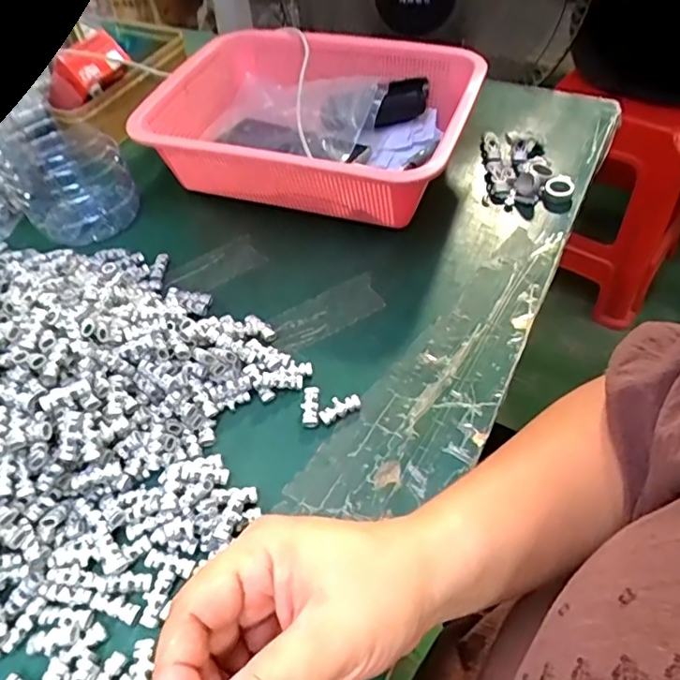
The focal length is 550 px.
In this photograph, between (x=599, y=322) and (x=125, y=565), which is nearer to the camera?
(x=125, y=565)

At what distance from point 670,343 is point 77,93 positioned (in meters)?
0.587

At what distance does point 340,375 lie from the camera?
414mm

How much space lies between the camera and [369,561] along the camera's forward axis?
8.44 inches

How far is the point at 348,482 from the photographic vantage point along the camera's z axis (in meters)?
0.363

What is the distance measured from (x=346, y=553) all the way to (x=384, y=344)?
0.237m

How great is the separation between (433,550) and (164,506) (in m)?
0.194

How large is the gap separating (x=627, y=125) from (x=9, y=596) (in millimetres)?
1128

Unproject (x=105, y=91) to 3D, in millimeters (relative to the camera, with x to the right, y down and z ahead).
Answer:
(-247, -262, 584)

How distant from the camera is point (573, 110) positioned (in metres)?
0.619

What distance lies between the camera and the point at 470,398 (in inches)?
15.51

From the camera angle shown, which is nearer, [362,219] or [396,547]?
[396,547]

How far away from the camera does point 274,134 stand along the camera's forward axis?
21.40 inches

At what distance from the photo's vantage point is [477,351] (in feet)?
1.381

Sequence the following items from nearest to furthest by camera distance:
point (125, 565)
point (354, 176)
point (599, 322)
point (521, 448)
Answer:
point (521, 448) → point (125, 565) → point (354, 176) → point (599, 322)

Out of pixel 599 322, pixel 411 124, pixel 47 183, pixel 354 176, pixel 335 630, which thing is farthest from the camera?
pixel 599 322

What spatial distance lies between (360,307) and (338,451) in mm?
132

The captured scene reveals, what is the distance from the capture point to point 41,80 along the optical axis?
22.78 inches

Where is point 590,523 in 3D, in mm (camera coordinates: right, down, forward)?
(125, 91, 276)

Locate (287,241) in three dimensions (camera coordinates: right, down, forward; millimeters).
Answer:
(-48, -90, 508)

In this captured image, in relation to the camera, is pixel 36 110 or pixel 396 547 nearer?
pixel 396 547

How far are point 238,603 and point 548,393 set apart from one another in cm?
113.3

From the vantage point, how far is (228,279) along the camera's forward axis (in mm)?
493
